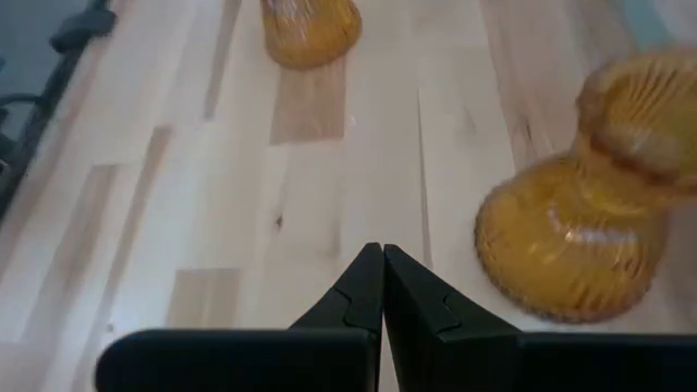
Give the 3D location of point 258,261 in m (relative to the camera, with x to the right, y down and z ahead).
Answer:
(-0.046, 0.032, 0.181)

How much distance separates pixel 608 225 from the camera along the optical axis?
11.1cm

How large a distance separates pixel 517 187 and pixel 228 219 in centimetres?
14.5

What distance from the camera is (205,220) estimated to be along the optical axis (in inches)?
7.82

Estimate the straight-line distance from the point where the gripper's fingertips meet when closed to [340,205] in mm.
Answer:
78

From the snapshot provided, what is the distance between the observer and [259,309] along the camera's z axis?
0.557 ft

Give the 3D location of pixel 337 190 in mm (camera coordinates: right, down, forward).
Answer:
(-6, -5, 188)

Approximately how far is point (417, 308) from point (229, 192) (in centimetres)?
16.0

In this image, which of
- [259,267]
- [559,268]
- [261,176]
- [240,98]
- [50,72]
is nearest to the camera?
[559,268]

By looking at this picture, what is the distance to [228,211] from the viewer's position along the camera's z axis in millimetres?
198

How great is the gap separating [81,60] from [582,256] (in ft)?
1.242

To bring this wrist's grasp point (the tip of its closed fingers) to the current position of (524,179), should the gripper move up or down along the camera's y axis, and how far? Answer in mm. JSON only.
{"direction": "up", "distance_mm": 26}

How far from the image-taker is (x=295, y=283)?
0.561 feet

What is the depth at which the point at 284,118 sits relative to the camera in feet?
0.717

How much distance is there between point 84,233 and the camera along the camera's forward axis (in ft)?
0.702

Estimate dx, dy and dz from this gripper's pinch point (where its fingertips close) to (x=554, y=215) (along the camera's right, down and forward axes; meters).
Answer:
(0.058, -0.013, 0.008)

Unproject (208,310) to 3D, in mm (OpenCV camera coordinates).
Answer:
(-69, 55, 175)

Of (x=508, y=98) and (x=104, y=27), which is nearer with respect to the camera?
(x=508, y=98)

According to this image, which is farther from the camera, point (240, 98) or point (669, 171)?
point (240, 98)

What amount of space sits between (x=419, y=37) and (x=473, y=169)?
0.328ft

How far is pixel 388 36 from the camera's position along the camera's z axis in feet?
0.753

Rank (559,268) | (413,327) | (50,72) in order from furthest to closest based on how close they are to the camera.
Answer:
(50,72)
(559,268)
(413,327)

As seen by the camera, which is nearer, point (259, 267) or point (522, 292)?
point (522, 292)

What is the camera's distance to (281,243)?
0.598 feet

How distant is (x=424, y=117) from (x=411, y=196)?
0.161 ft

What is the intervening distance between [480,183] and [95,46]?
334 mm

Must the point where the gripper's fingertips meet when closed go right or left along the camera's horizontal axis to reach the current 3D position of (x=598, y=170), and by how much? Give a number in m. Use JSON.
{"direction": "right", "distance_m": 0.052}
